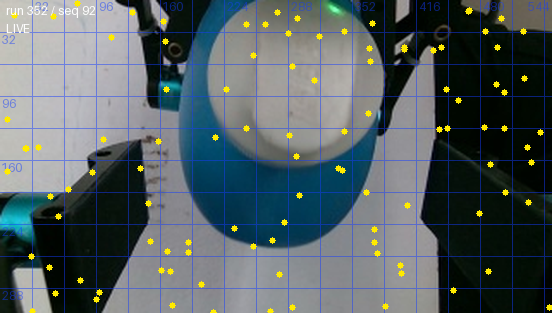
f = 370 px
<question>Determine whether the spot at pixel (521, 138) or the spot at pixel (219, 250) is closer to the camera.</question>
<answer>The spot at pixel (219, 250) is nearer the lens.</answer>
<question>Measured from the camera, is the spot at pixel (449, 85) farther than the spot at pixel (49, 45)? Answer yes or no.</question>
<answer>yes</answer>
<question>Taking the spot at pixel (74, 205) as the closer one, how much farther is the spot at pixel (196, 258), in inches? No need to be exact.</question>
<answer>About 9in.</answer>
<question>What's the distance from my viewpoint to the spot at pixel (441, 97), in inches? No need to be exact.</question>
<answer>Close to 18in.</answer>
